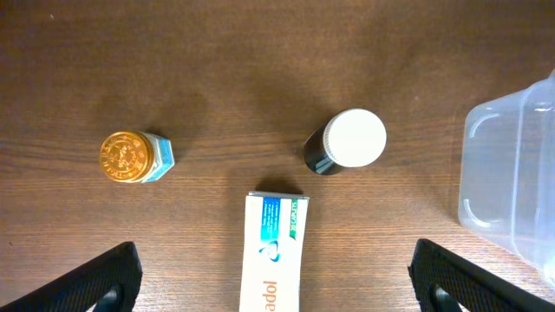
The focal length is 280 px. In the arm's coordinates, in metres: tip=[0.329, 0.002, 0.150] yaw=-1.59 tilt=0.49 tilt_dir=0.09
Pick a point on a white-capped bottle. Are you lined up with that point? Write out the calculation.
White-capped bottle: at (344, 141)
Where the gripper would land: (286, 203)
Error right in the picture: about 0.031 m
Error up in the picture: about 0.043 m
Picture right, in the arm's axes = (cos(yaw), sin(yaw)) = (cos(-1.59), sin(-1.59)) = (-0.019, -1.000)
Picture up, in the arm's axes = (-sin(yaw), cos(yaw)) = (1.000, -0.019)
Move = error right * picture right + error up * picture up = 0.031 * (-0.019, -1.000) + 0.043 * (1.000, -0.019) = (0.042, -0.032) m
Goal = tip + move = (0.329, 0.002) + (0.042, -0.032) = (0.371, -0.030) m
Length of the move = sqrt(0.042^2 + (-0.032)^2) = 0.053 m
Lined up (within 0.02 m)? 0.053 >= 0.02, so no
